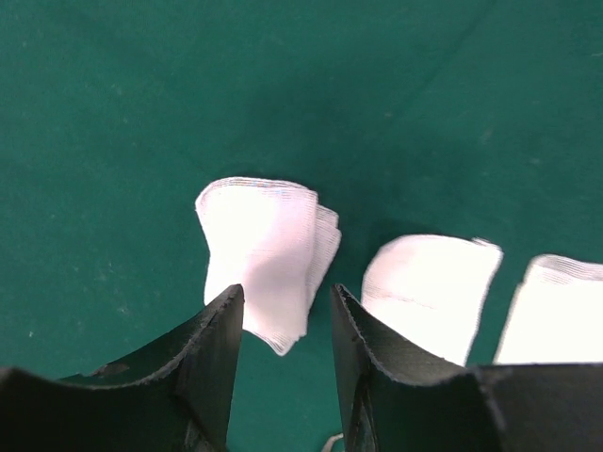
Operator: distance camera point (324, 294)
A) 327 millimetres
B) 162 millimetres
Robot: B
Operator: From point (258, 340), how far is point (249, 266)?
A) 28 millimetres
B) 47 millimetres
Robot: B
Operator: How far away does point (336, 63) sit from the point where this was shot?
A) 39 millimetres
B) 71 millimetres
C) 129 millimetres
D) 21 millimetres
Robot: C
